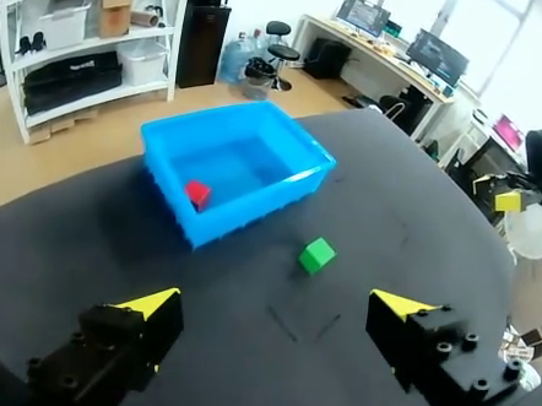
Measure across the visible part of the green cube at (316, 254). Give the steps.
Physical span ≈ 4.3 cm
Edge pixels: (303, 267), (328, 244)
Span in pixels = √((328 - 303)² + (267 - 244)²) = 34 px
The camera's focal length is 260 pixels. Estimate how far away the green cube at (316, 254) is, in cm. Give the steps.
Distance = focal length × physical span / span in pixels = 260 × 4.3 / 34 = 32.9 cm
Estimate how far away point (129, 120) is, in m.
1.431
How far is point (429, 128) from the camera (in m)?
2.496
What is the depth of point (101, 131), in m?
1.299
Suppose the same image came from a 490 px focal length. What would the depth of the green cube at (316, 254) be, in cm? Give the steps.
Distance = focal length × physical span / span in pixels = 490 × 4.3 / 34 = 62.0 cm
